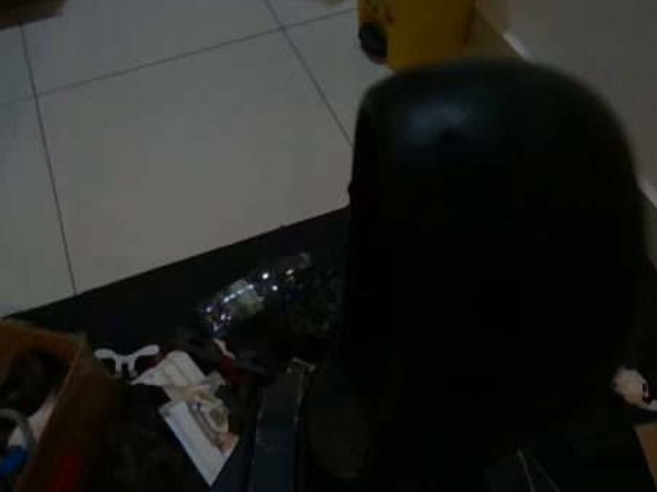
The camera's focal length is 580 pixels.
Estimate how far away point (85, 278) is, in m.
0.837
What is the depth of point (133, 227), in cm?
87.9
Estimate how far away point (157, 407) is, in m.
0.711
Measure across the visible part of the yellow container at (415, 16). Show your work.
True size ≈ 19.8 cm
Endpoints: (359, 16), (470, 16)
Apparent size = 470 - 359 = 111 px
